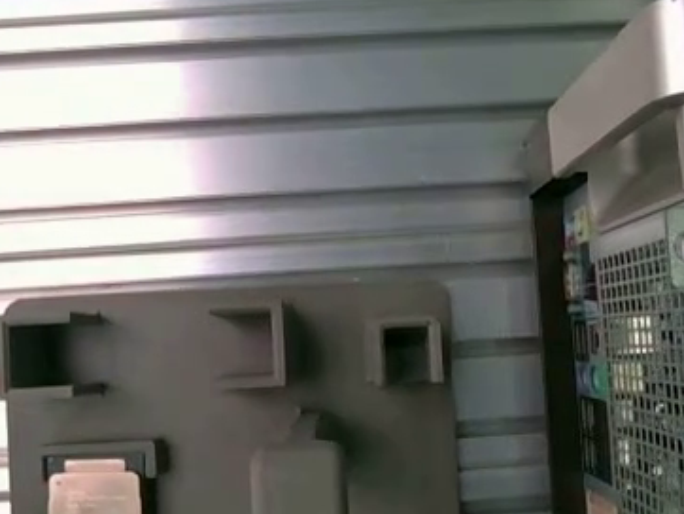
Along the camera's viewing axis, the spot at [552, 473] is 0.351 m out.
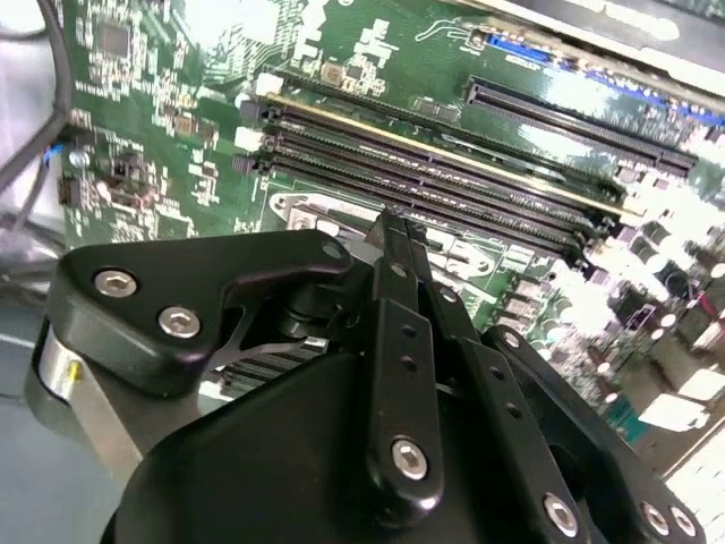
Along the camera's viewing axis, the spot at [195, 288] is 0.079 m out.
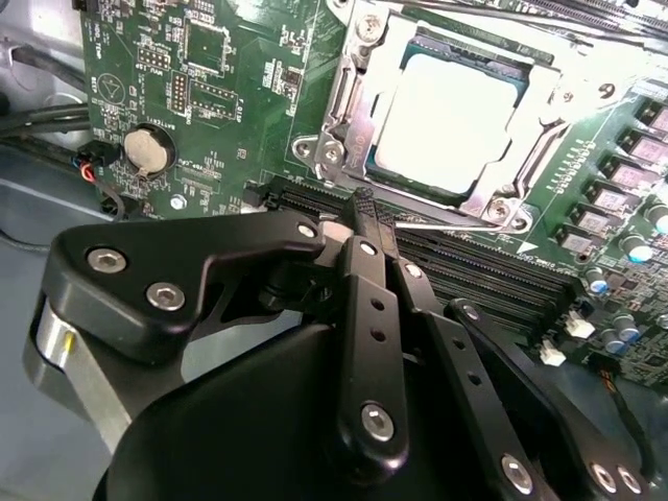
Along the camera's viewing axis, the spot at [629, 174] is 0.145 m out.
